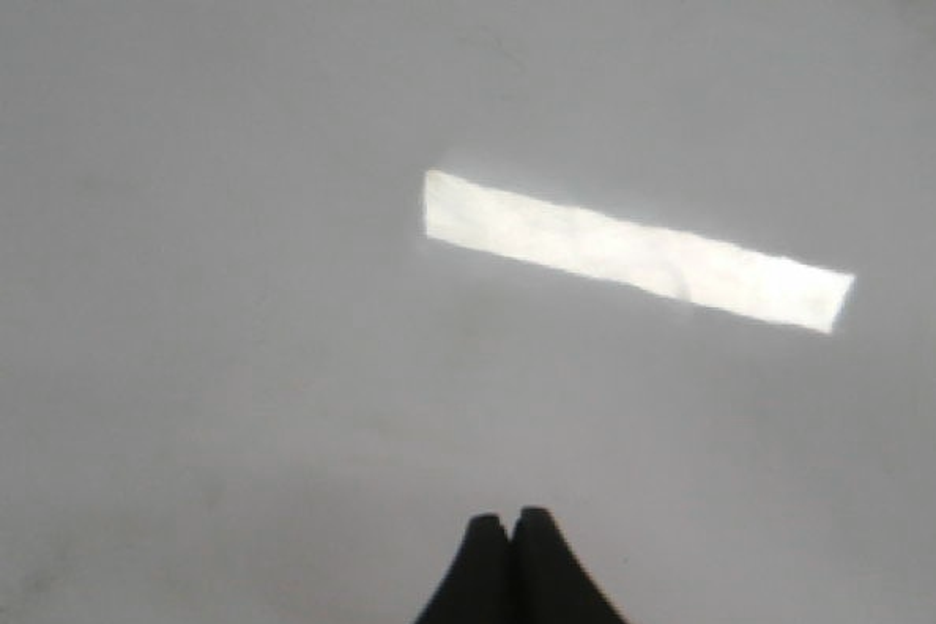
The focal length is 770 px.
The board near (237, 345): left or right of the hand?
left
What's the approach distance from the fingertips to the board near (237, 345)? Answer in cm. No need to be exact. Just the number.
10
